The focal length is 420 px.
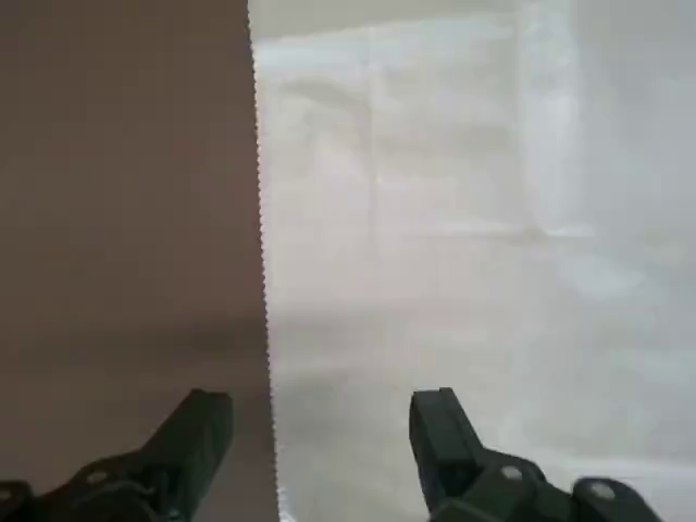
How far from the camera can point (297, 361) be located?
0.316 meters

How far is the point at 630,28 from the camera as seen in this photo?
32.7cm

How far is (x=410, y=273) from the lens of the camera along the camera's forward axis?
12.64 inches

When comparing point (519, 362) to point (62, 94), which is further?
point (519, 362)

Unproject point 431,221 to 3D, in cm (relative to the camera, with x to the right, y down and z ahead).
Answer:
(6.1, -3.4, 32.0)

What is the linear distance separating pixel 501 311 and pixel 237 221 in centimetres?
21.4

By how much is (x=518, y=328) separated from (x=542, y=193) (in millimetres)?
109

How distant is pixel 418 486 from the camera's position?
0.334 metres

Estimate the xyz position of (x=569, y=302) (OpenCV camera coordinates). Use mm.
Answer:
(176, 30, 338)

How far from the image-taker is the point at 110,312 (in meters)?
0.298

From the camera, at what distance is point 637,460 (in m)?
0.354

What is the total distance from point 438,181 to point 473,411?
0.184 m

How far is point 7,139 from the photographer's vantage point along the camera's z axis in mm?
282

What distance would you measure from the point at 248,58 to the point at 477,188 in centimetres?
19.3

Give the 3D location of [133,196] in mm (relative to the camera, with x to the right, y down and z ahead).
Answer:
(-153, -49, 294)

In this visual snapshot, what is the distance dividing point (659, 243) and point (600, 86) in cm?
13.6

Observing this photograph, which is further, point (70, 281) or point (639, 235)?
point (639, 235)

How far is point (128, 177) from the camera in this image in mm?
293

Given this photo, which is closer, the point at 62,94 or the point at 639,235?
the point at 62,94

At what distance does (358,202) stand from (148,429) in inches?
8.94

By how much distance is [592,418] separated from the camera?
0.347 meters
